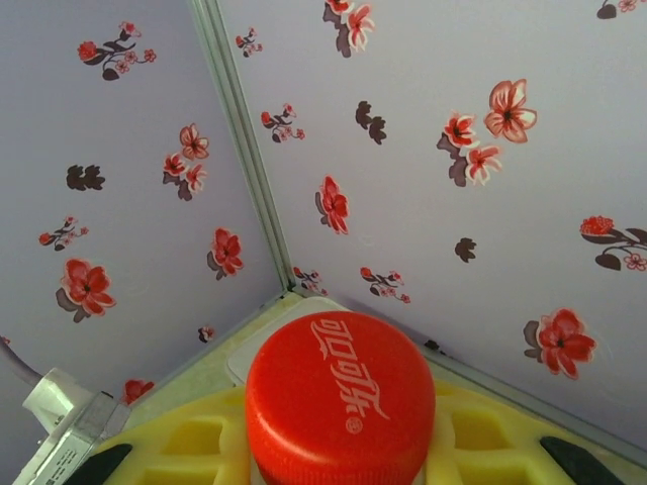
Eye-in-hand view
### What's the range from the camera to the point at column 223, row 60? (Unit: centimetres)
72.8

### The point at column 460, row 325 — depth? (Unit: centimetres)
64.6

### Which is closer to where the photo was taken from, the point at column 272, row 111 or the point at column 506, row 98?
point at column 506, row 98

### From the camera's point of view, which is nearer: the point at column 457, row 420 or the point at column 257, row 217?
point at column 457, row 420

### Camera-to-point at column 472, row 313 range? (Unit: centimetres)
61.6

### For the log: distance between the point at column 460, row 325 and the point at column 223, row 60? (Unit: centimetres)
63.5

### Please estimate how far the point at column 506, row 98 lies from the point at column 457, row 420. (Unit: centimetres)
44.5

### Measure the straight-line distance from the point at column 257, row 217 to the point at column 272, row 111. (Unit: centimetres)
25.4

